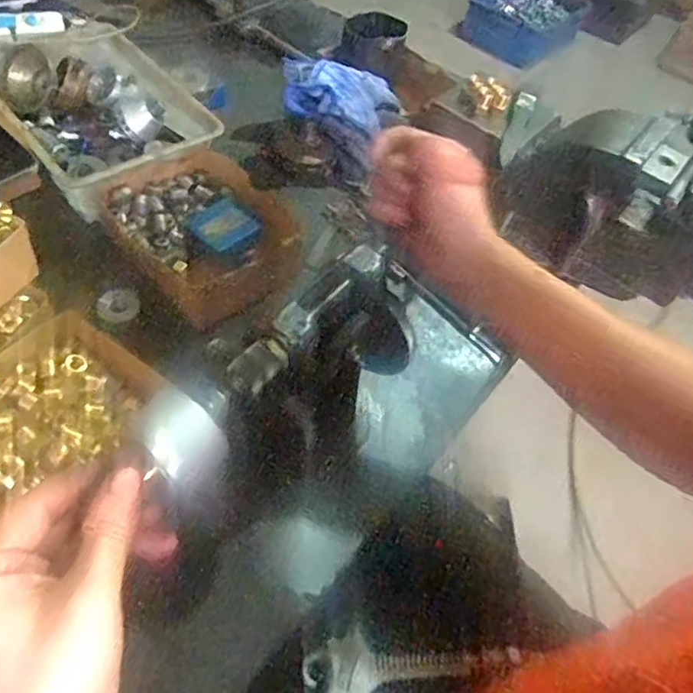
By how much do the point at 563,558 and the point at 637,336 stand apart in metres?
0.938

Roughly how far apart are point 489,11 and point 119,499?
2.689 metres

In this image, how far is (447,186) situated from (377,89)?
0.331 m

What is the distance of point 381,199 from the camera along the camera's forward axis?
1.364ft

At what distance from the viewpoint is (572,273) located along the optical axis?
25.63 inches

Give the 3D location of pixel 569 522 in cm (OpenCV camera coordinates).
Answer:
(41.4, 32.2, 126.0)

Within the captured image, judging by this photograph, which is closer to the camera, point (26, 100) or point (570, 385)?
point (570, 385)

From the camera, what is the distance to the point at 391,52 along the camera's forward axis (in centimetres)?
72.2

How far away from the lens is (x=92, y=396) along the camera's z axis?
44.0cm

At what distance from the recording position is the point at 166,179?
592 millimetres

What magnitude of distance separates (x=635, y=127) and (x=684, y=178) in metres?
0.091

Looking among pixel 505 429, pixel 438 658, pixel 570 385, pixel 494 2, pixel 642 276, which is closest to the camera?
pixel 570 385

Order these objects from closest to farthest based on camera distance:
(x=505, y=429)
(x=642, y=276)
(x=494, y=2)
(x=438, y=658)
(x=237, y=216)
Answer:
(x=438, y=658) < (x=237, y=216) < (x=642, y=276) < (x=505, y=429) < (x=494, y=2)

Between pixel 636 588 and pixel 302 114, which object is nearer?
pixel 302 114

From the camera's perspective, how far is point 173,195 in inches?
22.89

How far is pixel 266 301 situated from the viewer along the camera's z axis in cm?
54.0

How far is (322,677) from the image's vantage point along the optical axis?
1.587ft

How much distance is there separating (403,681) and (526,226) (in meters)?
0.421

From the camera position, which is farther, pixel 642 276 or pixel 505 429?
pixel 505 429

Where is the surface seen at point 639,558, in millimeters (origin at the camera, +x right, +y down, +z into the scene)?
(439, 314, 1032)

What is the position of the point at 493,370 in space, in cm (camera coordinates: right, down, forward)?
(12.8, 1.8, 57.3)

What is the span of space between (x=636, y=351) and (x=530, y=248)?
10.01 inches

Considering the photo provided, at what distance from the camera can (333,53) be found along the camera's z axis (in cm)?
72.3
